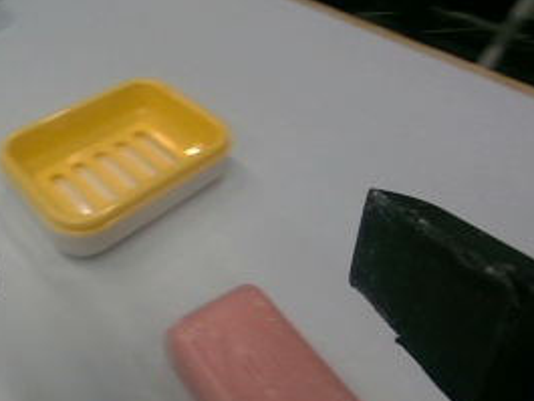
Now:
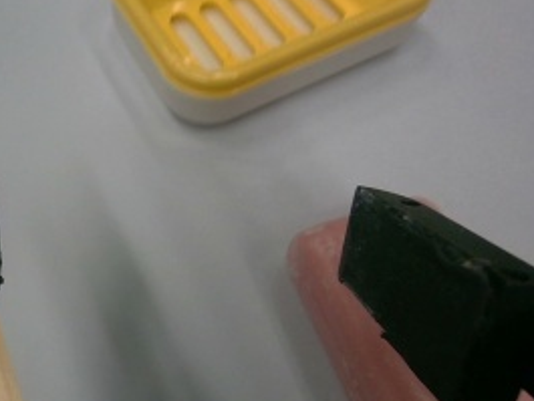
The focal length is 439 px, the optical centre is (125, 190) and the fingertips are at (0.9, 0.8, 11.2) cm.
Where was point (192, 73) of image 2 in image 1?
[71, 217]
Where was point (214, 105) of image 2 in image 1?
[91, 240]
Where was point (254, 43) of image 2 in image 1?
[116, 188]
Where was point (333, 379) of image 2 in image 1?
out of view
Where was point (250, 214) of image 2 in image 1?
[132, 322]
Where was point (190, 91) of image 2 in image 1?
[71, 232]
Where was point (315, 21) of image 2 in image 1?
[159, 166]
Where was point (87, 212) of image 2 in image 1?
out of view
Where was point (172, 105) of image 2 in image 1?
[59, 246]
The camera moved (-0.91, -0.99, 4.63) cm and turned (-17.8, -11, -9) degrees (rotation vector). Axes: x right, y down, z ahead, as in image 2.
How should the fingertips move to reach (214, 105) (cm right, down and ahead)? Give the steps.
Same point in image 1: (91, 240)
Lens distortion: small
Corrected for the turn = (91, 240) rotated by (17.8, 11, 9) degrees = (179, 103)
Disparity in x = 179 - 214 = -35 px
Pixels from centre = 179 - 125 = 54 px
Depth = (focal length * move right - pixels from centre * move ahead) / disparity = (439 * (-0.91) - 54 * 4.63) / (-35) = (-399.49 - 250.02) / (-35) = -649.51 / (-35) = 18.6 cm
Right of the camera = (x - centre x) * depth / focal length = (214 - 125) * 18.6 / 439 = 3.8 cm
Down from the camera = (y - centre y) * depth / focal length = (105 - 190) * 18.6 / 439 = -3.6 cm
Offset = (right, down, depth) - fingertips = (3.8, -3.6, 18.6) - (0.9, 0.8, 11.2) = (2.9, -4.4, 7.4) cm
Would the fingertips close on that exact spot? no
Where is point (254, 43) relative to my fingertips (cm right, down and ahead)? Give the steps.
Same point in image 1: (116, 188)
Lens distortion: small
Corrected for the turn = (116, 188) rotated by (17.8, 11, 9) degrees = (215, 51)
Disparity in x = 215 - 254 = -39 px
Pixels from centre = 215 - 125 = 90 px
Depth = (focal length * move right - pixels from centre * move ahead) / disparity = (439 * (-0.91) - 90 * 4.63) / (-39) = (-399.49 - 416.7) / (-39) = -816.19 / (-39) = 20.9 cm
Right of the camera = (x - centre x) * depth / focal length = (254 - 125) * 20.9 / 439 = 6.1 cm
Down from the camera = (y - centre y) * depth / focal length = (43 - 190) * 20.9 / 439 = -7.0 cm
Offset = (right, down, depth) - fingertips = (6.1, -7.0, 20.9) - (0.9, 0.8, 11.2) = (5.2, -7.8, 9.7) cm
Would the fingertips close on that exact spot? no
